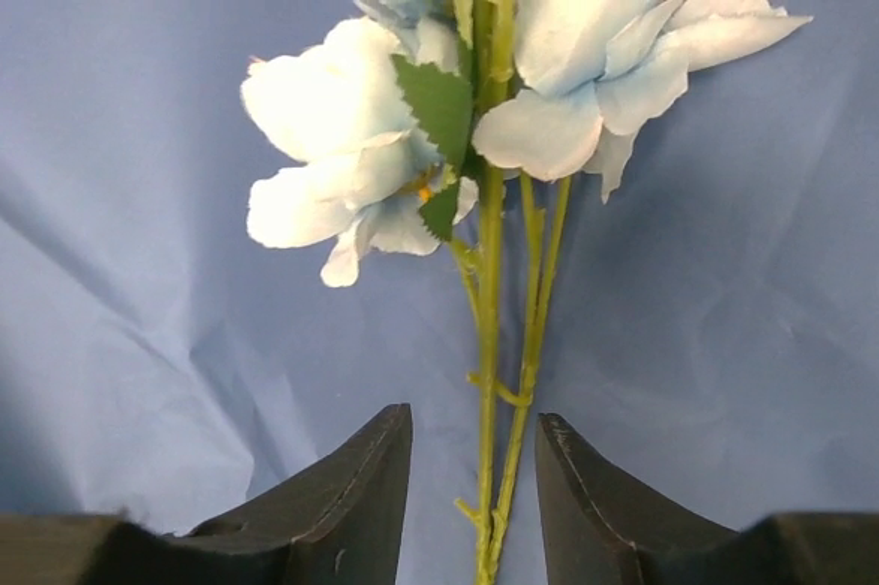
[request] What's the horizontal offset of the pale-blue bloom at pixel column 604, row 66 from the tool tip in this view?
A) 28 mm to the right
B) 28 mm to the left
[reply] A
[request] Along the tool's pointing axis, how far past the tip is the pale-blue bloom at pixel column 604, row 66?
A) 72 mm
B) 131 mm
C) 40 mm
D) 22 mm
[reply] C
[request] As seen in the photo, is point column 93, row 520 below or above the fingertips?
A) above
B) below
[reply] B
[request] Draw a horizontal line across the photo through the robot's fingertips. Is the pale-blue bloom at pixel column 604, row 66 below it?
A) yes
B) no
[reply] B
